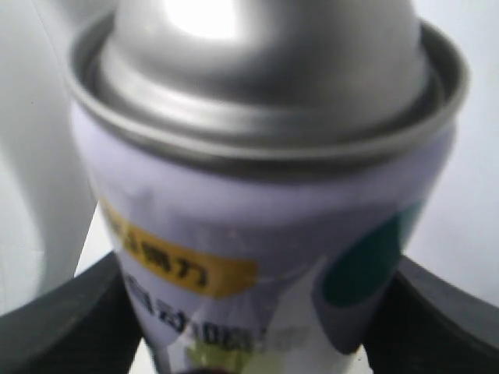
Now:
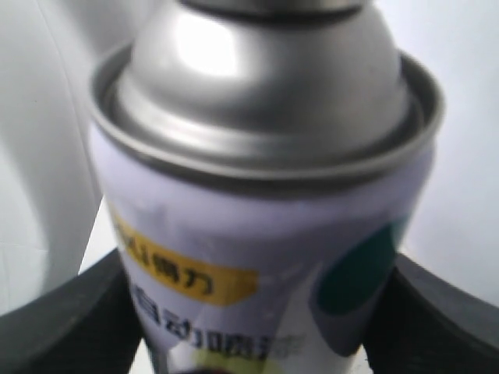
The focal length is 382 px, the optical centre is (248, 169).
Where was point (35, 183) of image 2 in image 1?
[31, 185]
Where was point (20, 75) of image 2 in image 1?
[16, 77]
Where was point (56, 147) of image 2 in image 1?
[52, 149]
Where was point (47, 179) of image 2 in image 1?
[43, 181]
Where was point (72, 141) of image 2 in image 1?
[68, 142]
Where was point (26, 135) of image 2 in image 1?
[22, 136]
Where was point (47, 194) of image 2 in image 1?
[43, 196]
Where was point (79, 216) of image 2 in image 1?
[75, 218]
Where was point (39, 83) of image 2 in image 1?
[34, 85]
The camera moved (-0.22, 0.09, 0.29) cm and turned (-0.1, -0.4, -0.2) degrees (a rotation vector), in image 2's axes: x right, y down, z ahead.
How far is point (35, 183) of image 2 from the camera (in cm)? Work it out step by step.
In image 1: (31, 185)
Lens distortion: small
Without the rotation = (31, 185) rotated by (0.1, 0.4, 0.2) degrees = (34, 184)
Parallax in x = 34 - 35 = -1 px, too small to triangulate
Depth by eye ≈ 71.6 cm
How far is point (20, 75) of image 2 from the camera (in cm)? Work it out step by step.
In image 1: (16, 77)
Lens distortion: small
Without the rotation = (16, 77) rotated by (0.1, 0.4, 0.2) degrees = (20, 76)
Parallax in y = 76 - 75 = 1 px, too small to triangulate
Depth by eye ≈ 60.9 cm
